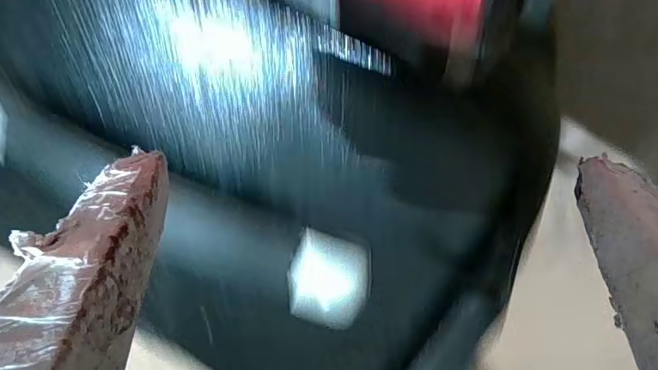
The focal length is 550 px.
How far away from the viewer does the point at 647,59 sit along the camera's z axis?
0.302 metres

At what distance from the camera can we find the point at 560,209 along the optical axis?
34.8cm

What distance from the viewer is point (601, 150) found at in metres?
0.326

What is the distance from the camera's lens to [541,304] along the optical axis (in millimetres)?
372

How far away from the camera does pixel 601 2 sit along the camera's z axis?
0.298m

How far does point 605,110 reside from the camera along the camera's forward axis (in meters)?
0.315

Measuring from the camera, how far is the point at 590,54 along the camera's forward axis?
1.012ft

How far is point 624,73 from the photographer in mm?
307

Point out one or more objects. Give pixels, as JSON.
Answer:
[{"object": "case", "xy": [291, 178]}]
